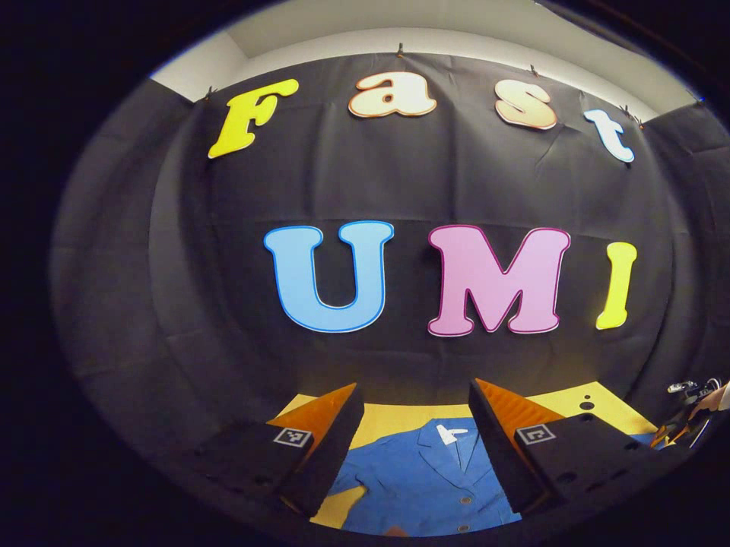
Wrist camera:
Depth estimate for point (546, 394), please. Roughly is fine. Answer: 55 centimetres
Work out how far point (483, 298) is from the camera's viewpoint. Roughly is fine. Answer: 51 centimetres
Can you tell how far point (327, 209) is from the camera? Roughly is fine. Answer: 56 centimetres
Point (563, 175) and point (583, 380): distance? Roughly is fine. Answer: 75 centimetres
Is point (563, 175) or point (583, 380) the nearer one? Answer: point (563, 175)
